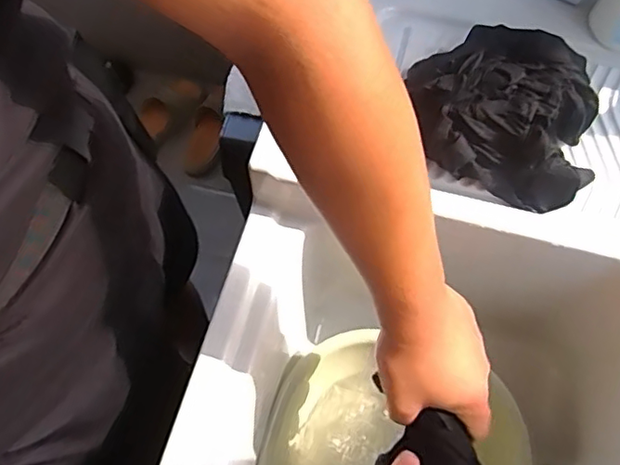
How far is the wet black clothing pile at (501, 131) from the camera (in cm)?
57.2
